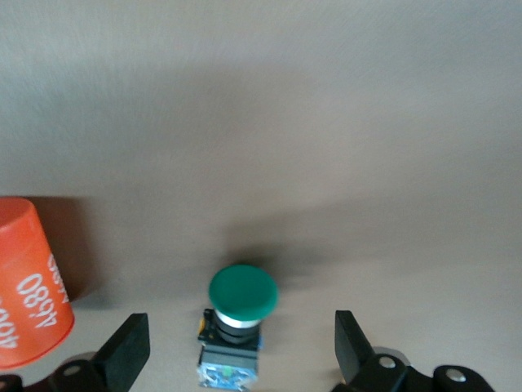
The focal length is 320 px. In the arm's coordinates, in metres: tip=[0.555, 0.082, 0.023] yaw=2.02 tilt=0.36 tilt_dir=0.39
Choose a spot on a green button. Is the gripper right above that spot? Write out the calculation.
Green button: at (241, 290)
Spot straight below the gripper: (243, 317)
Offset right in the picture ≈ -0.001 m
Offset up in the picture ≈ 0.006 m
Picture right, in the arm's axes = (cos(yaw), sin(yaw)) = (cos(2.02), sin(2.02)) = (-0.434, 0.901)
Picture up, in the arm's axes = (-sin(yaw), cos(yaw)) = (-0.901, -0.434)
Move = offset right × picture right + offset up × picture up = -0.001 × (-0.434, 0.901) + 0.006 × (-0.901, -0.434) = (-0.005, -0.004) m
Goal = tip + move = (0.555, 0.082) + (-0.005, -0.004) = (0.550, 0.078) m
Distance to move = √((-0.005)² + (-0.004)²) = 0.006 m
Lined up (within 0.02 m)? 0.006 < 0.02, so yes
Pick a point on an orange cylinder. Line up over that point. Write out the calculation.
Orange cylinder: at (37, 318)
Spot straight below the gripper: (243, 317)
Offset right in the picture ≈ -0.110 m
Offset up in the picture ≈ 0.000 m
Picture right, in the arm's axes = (cos(yaw), sin(yaw)) = (cos(2.02), sin(2.02)) = (-0.434, 0.901)
Picture up, in the arm's axes = (-sin(yaw), cos(yaw)) = (-0.901, -0.434)
Move = offset right × picture right + offset up × picture up = -0.110 × (-0.434, 0.901) + 0.000 × (-0.901, -0.434) = (0.048, -0.099) m
Goal = tip + move = (0.555, 0.082) + (0.048, -0.099) = (0.603, -0.017) m
Distance to move = √(0.048² + (-0.099)²) = 0.110 m
Lined up before the move (within 0.02 m)? 0.110 ≥ 0.02, so no
